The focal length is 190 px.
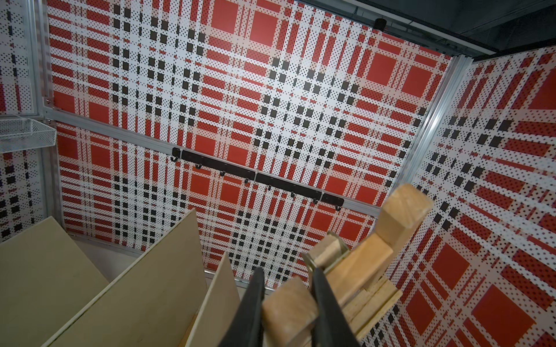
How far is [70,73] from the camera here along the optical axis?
61.5 cm

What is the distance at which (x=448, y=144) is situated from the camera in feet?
1.78

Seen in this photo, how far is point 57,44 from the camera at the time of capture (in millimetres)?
592

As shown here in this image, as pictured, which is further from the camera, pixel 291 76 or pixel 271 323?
pixel 291 76

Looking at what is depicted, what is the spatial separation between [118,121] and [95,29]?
9.86 inches

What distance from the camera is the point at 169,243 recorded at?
475 mm

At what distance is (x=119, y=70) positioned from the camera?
0.61 m

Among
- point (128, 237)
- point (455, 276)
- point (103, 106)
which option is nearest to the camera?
point (455, 276)

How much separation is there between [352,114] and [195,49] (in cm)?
51.5

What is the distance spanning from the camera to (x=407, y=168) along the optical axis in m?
0.64

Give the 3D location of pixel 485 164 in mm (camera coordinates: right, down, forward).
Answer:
(458, -13, 432)

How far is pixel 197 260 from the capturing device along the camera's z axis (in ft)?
2.02

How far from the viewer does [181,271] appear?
1.729 feet

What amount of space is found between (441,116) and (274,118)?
0.50 metres

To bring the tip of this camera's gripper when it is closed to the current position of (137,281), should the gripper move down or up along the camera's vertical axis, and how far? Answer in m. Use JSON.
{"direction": "down", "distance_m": 0.153}

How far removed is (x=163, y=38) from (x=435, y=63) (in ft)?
2.65

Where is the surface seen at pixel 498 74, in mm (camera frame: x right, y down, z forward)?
(513, -211, 456)

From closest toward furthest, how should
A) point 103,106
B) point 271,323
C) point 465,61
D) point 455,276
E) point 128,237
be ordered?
point 271,323 < point 455,276 < point 465,61 < point 103,106 < point 128,237

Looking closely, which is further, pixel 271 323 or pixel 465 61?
pixel 465 61

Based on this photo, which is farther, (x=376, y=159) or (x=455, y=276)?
(x=376, y=159)

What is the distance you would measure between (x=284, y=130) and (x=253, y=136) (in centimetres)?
10.8

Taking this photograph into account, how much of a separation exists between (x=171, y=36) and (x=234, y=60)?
0.642 feet

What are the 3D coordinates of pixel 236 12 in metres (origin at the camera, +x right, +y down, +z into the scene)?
(-0.124, -0.418, 0.550)

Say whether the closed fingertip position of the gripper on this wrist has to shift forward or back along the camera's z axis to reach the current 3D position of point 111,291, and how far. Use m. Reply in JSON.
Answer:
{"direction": "forward", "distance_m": 0.236}

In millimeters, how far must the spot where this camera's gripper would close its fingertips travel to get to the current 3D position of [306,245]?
739

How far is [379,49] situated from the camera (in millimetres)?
567

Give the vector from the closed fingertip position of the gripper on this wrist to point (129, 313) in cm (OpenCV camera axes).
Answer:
(-28.5, 20.1, 27.2)
